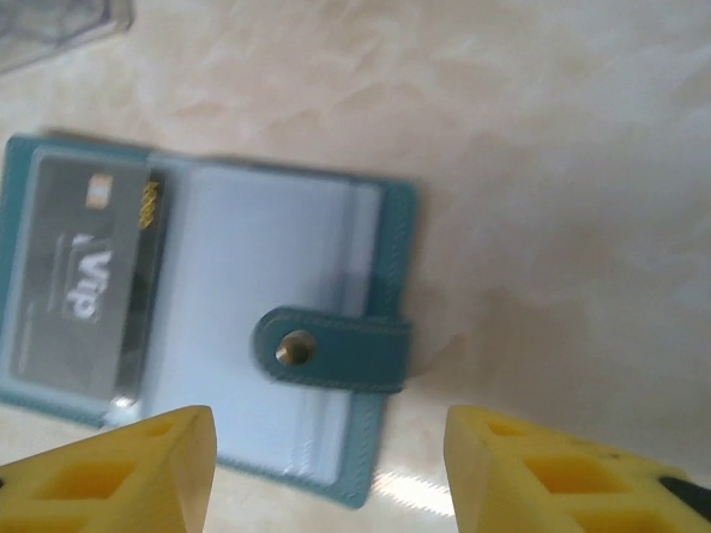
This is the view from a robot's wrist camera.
is the robot hand on the right or left of the grey VIP card in this shot?
Right

Relative to the grey VIP card, which way is the teal card holder at (312, 344) in the photo: right or left?
Right

Going by the picture alone, is the teal card holder at (312, 344) up or down from the grey VIP card? One word.
Down

